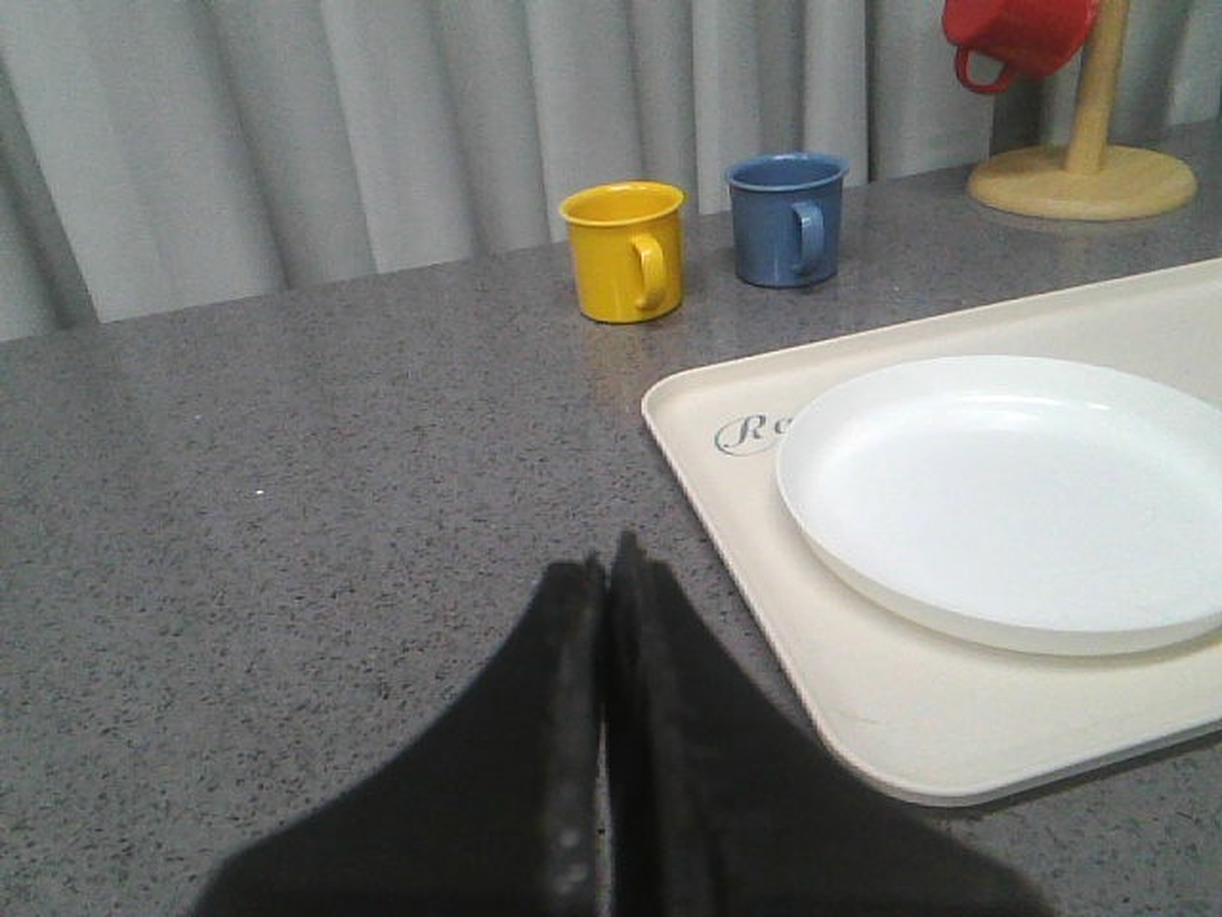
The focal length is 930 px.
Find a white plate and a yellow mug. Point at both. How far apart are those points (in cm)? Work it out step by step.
White plate: pixel (1024, 505), depth ~ 38.1 cm
Yellow mug: pixel (625, 234), depth ~ 55.6 cm
Offset across the image ~ 21.5 cm
Depth offset = 55.6 - 38.1 = 17.5 cm
Straight-line distance = sqrt(offset across the image**2 + depth offset**2) = sqrt(21.5**2 + 17.5**2) = 27.7 cm
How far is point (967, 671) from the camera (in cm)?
31.0
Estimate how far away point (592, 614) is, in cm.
10.6
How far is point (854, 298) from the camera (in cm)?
58.7
